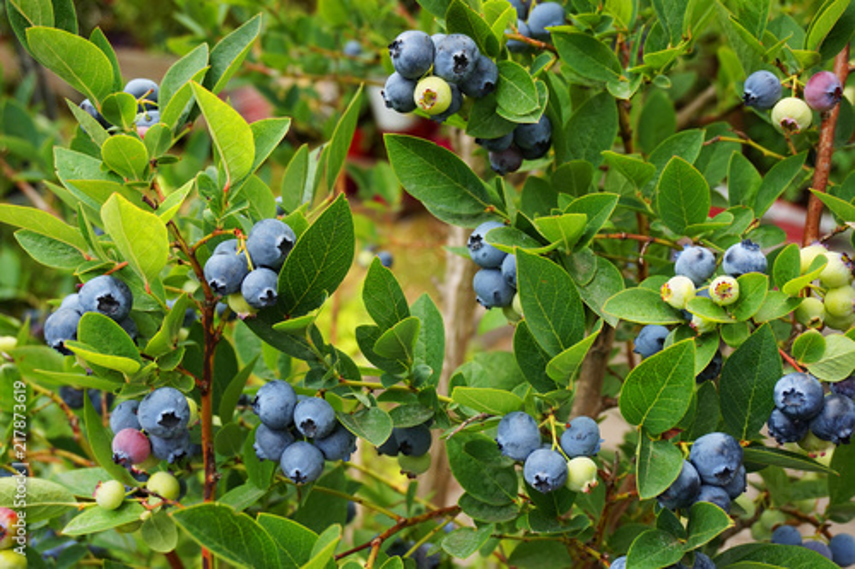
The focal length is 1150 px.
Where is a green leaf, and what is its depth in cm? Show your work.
Pixel: (318, 260)
Edge pixels: (288, 315), (346, 199)
Size in the image = √((346 - 288)² + (315 - 199)²) = 130 px
Real size ≈ 4.4 cm
Distance = focal length × real size / size in the image = 1150 × 4.4 / 130 = 38.9 cm
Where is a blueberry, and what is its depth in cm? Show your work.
Pixel: (106, 298)
Edge pixels: (81, 289), (132, 303)
Size in the image = √((132 - 81)² + (303 - 289)²) = 53 px
Real size ≈ 1.8 cm
Distance = focal length × real size / size in the image = 1150 × 1.8 / 53 = 39.1 cm
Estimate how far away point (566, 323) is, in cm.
40.0
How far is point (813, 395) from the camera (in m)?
0.384
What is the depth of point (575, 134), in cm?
46.3
